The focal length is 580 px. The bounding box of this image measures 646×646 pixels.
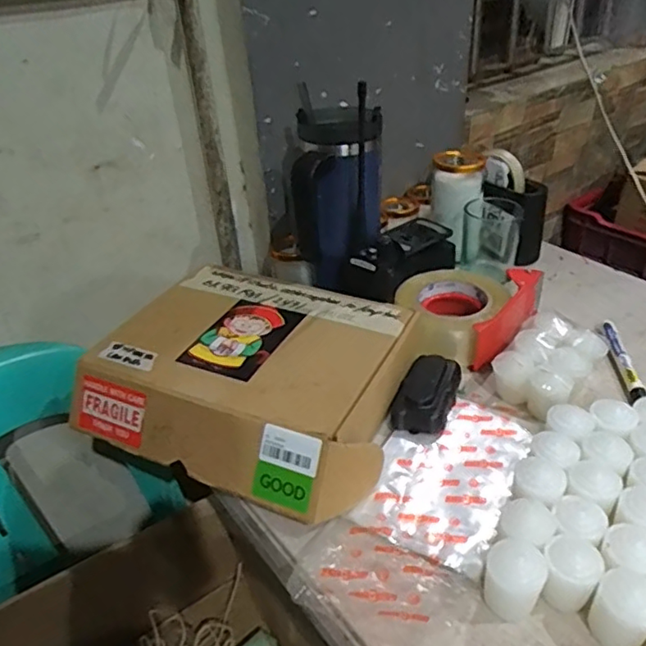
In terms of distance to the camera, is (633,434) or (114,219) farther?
(114,219)

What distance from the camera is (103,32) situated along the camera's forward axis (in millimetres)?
580

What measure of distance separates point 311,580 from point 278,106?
508 millimetres

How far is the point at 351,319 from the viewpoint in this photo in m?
0.578

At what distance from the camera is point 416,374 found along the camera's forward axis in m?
0.584

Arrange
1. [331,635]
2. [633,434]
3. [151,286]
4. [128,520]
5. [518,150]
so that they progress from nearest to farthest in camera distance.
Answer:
[331,635] < [633,434] < [151,286] < [128,520] < [518,150]

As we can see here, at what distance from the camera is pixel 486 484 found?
1.590 feet

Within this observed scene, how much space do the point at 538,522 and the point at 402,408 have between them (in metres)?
0.163

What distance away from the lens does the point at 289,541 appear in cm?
45.8

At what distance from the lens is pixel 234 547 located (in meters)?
0.730

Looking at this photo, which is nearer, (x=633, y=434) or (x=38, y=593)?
(x=633, y=434)

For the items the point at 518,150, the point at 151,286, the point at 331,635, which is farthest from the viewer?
the point at 518,150

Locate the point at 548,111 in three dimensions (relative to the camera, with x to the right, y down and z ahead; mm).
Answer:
(445, -417, 1133)

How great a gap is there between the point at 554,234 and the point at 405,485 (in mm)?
1044

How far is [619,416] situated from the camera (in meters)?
0.503

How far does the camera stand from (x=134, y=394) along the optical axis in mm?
509

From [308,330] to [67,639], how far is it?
451 millimetres

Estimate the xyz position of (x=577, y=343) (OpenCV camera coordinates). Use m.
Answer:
(0.257, 0.021, 0.582)

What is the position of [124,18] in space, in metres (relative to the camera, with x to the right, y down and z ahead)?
(-0.206, -0.316, 0.597)

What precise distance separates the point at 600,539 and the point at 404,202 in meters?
0.557

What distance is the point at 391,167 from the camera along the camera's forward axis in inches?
32.46

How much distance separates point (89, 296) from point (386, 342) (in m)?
0.353
